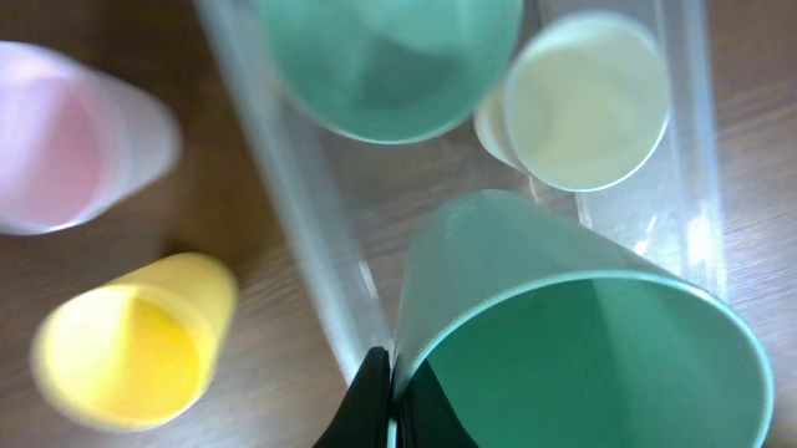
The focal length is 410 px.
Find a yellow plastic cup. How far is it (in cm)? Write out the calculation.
Location: (131, 349)
Endpoints: (113, 281), (173, 418)
Size in pixels = √((173 − 113)² + (418 − 281)²) = 150 px
Real size ≈ 7.7 cm
Depth = focal length × real size / size in pixels = 410 × 7.7 / 150 = 21.0 cm
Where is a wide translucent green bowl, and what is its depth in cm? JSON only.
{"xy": [387, 62], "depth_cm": 23.9}
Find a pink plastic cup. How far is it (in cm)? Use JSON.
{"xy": [62, 138], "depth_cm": 19.6}
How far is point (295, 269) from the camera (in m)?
0.28
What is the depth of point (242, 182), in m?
0.26
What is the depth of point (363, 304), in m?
0.29
